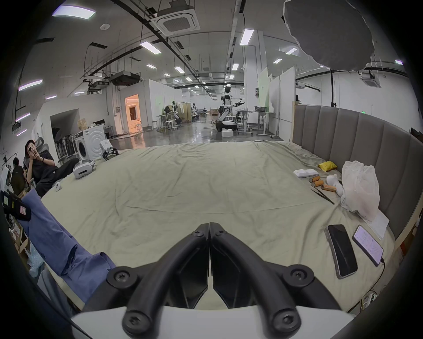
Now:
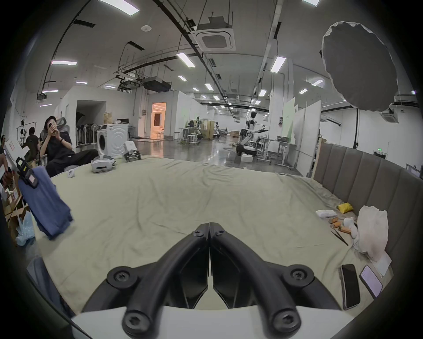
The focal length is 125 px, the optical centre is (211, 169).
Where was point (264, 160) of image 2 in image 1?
[245, 132]
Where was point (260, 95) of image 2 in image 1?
[233, 69]
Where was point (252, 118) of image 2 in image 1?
[227, 93]
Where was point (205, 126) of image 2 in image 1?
[182, 109]
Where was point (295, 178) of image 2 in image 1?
[272, 143]
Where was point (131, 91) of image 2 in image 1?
[101, 91]
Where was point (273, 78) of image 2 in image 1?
[244, 51]
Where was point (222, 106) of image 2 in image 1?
[196, 86]
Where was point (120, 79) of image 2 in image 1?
[88, 82]
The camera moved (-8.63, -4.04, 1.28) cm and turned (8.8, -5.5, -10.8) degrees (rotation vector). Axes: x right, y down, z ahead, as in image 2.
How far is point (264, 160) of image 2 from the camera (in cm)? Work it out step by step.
Same point in image 1: (245, 132)
Lens distortion: small
Corrected for the turn = (245, 132) rotated by (-8.8, 5.5, 10.8) degrees = (262, 159)
Disparity in x = 262 − 264 = -2 px, too small to triangulate
Depth by eye ≈ 360.4 cm
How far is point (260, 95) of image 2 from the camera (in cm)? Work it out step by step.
Same point in image 1: (233, 69)
Lens distortion: too large to triangulate
Depth by eye ≈ 588.5 cm
